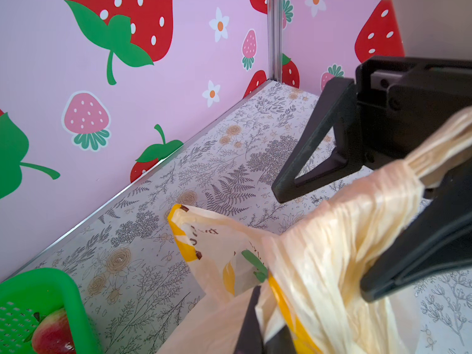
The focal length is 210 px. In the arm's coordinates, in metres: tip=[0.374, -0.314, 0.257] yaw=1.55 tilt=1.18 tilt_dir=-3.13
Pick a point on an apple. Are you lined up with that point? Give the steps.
Apple: pixel (52, 340)
Spot straight below the gripper: (279, 346)
Gap right in the picture ≈ -0.268 m
Gap up in the picture ≈ 0.004 m
Picture right, in the arm's axes = (cos(yaw), sin(yaw)) = (cos(1.55), sin(1.55)) = (0.021, 1.000)
Picture up, in the arm's axes = (-sin(yaw), cos(yaw)) = (-1.000, 0.021)
Move = gap right × picture right + gap up × picture up = -0.268 × (0.021, 1.000) + 0.004 × (-1.000, 0.021) = (-0.010, -0.268) m
Target = tip + move = (0.374, -0.314) + (-0.010, -0.268) = (0.364, -0.582) m
Length of the move = √((-0.010)² + (-0.268)²) = 0.268 m
Lined up (within 0.02 m)? 0.268 ≥ 0.02, so no
